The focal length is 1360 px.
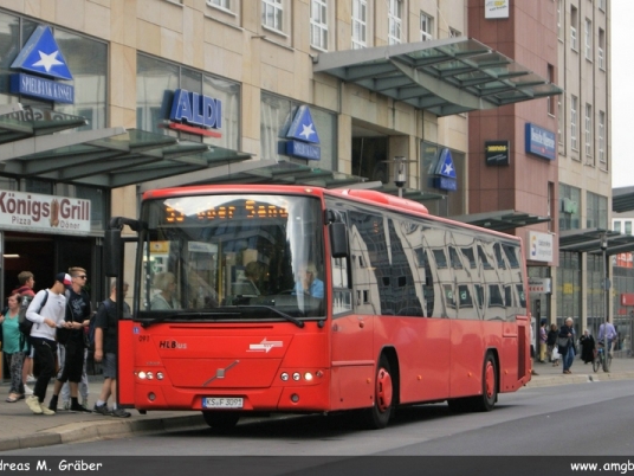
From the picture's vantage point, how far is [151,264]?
16120mm

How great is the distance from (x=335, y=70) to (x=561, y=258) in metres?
26.0

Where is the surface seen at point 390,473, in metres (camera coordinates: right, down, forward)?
(0.64, 2.02, 11.71)

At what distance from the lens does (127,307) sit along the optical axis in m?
17.2

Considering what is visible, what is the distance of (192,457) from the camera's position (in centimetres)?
1322

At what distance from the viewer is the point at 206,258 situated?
15.8 m

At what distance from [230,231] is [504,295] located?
9143mm

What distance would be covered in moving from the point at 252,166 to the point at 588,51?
133 ft

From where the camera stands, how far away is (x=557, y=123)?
57.8 metres

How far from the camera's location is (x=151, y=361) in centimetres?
1603

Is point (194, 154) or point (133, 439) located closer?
point (133, 439)

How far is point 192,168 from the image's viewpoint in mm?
27165

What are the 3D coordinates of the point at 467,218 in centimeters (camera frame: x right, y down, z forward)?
(483, -62, 4364)

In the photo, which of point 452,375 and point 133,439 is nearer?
point 133,439

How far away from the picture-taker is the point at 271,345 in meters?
15.5

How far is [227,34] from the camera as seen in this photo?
32.4 m

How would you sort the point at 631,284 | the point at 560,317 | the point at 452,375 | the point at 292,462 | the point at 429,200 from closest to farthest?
1. the point at 292,462
2. the point at 452,375
3. the point at 429,200
4. the point at 560,317
5. the point at 631,284

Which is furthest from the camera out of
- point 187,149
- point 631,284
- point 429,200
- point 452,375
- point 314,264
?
point 631,284

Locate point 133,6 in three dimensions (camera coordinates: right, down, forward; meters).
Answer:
(-3.86, -4.85, 28.57)

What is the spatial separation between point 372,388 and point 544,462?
4425 millimetres

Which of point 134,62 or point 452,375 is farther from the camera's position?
point 134,62

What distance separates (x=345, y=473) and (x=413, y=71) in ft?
88.9

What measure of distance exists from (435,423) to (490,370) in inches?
153
